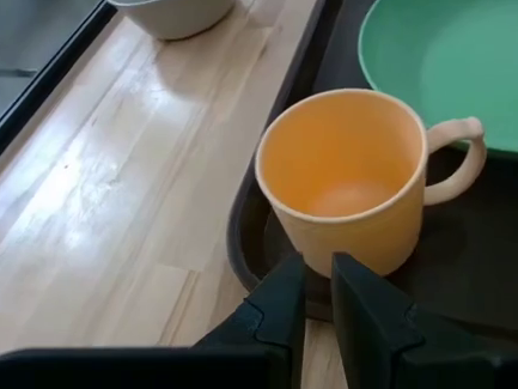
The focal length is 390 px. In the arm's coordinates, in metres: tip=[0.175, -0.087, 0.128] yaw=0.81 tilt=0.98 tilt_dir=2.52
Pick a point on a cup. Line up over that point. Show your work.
Cup: pixel (343, 177)
Where the gripper would land: (354, 378)
Gap right in the picture ≈ 0.006 m, ignoring height (the point only appears left of the landing spot because of the viewpoint)
Gap up in the picture ≈ 0.117 m
Picture right, in the arm's axes = (cos(yaw), sin(yaw)) = (cos(0.81), sin(0.81)) = (0.689, 0.724)
Picture up, in the arm's axes = (-sin(yaw), cos(yaw)) = (-0.724, 0.689)
Move = gap right × picture right + gap up × picture up = 0.006 × (0.689, 0.724) + 0.117 × (-0.724, 0.689) = (-0.081, 0.085) m
New position = tip + move = (0.175, -0.087) + (-0.081, 0.085) = (0.094, -0.002) m
Distance to move = √((-0.081)² + 0.085²) = 0.117 m
Already lined up (within 0.02 m)? 0.117 ≥ 0.02, so no
